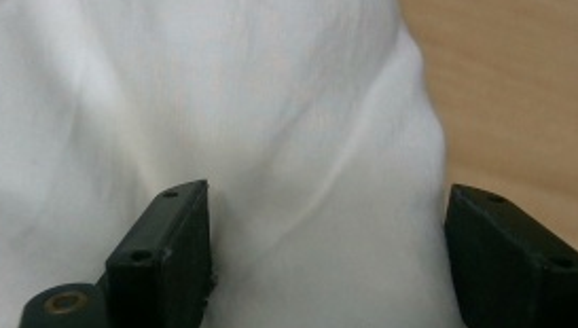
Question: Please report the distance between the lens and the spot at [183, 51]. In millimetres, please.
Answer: 151 millimetres

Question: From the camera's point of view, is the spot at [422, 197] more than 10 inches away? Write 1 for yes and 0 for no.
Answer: 0

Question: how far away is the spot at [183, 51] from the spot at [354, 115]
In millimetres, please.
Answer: 60 millimetres

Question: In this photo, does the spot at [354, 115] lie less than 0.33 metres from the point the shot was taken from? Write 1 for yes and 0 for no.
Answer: 1

